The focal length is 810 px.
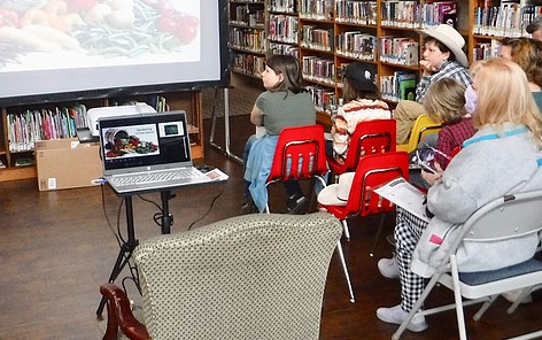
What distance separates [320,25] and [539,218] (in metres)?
6.70

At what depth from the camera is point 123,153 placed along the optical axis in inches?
148

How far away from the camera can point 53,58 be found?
255 inches

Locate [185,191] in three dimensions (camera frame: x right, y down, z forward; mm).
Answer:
(-659, 164, 6221)

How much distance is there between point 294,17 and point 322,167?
5.58 metres

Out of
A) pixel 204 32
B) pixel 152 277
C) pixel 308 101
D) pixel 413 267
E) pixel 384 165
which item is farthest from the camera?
pixel 204 32

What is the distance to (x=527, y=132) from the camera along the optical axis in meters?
3.16

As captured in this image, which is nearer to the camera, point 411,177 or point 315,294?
point 315,294

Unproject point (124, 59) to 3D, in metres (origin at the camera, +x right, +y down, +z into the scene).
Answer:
(-1.22, -0.92, 6.71)

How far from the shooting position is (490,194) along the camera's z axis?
10.2 ft

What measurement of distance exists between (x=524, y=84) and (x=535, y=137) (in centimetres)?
21

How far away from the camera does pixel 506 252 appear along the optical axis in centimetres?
320

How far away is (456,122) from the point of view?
3.87m

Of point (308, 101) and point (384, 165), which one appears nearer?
point (384, 165)

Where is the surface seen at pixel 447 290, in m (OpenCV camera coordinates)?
(0.89, 0.61, 4.15)

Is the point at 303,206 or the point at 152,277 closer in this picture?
the point at 152,277

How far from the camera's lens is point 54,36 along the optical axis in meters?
6.46

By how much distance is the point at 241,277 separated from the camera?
217 centimetres

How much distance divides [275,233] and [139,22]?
4.90m

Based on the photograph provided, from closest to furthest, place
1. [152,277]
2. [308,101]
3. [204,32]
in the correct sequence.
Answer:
1. [152,277]
2. [308,101]
3. [204,32]

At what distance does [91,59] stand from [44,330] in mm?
3285

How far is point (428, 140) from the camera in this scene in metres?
4.29

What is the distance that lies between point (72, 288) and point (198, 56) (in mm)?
3117
